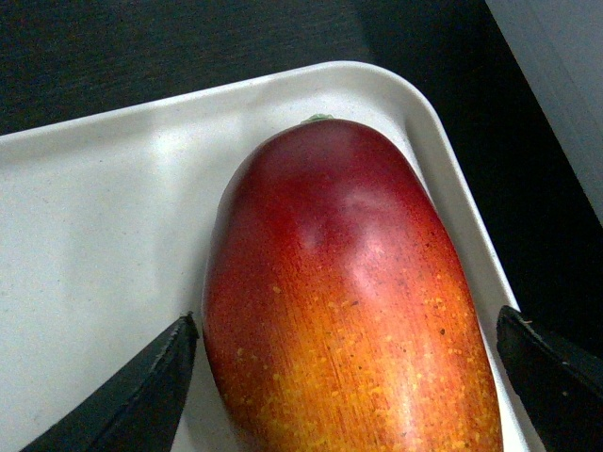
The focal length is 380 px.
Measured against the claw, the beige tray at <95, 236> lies left.
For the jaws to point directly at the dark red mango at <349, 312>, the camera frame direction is up.
